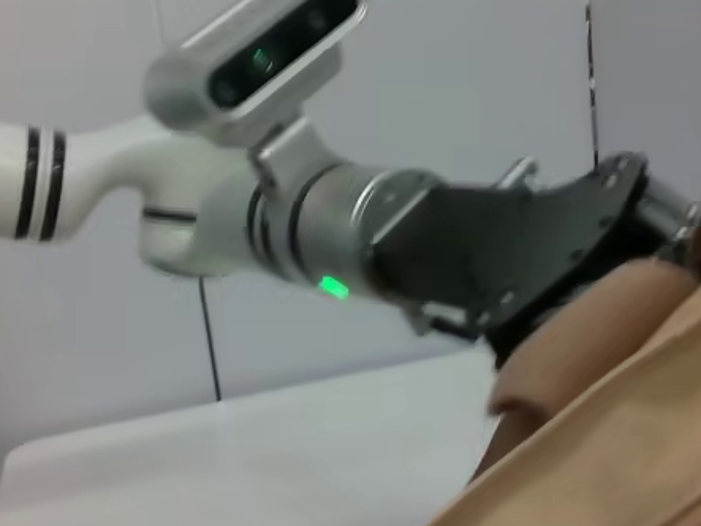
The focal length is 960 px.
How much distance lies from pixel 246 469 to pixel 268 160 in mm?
423

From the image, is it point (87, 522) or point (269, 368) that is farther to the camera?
point (269, 368)

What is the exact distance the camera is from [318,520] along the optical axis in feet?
2.220

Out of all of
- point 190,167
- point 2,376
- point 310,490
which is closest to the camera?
point 190,167

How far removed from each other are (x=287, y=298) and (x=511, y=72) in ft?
0.985

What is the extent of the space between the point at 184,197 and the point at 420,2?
0.453m

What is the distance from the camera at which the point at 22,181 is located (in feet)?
1.520

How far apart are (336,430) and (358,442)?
0.108ft

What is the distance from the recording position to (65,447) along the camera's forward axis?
837 mm

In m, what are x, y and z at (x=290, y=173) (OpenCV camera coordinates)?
(-0.025, -0.037, 0.399)

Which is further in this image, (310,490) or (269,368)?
(269,368)

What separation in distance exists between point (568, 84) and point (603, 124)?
0.167ft

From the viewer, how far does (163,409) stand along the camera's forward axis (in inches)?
35.31

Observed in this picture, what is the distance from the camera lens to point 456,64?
2.889ft

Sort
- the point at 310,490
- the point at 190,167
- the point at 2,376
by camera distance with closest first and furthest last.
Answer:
1. the point at 190,167
2. the point at 310,490
3. the point at 2,376

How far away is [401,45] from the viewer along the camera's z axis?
34.08 inches

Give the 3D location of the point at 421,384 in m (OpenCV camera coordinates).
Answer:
(0.064, 0.109, 0.864)

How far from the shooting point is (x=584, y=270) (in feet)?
0.960

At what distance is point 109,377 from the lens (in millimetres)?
885

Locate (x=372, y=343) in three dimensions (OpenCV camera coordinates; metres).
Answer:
(0.022, 0.077, 0.930)

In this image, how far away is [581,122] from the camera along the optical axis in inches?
36.18

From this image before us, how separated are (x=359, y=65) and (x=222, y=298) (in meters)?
0.247
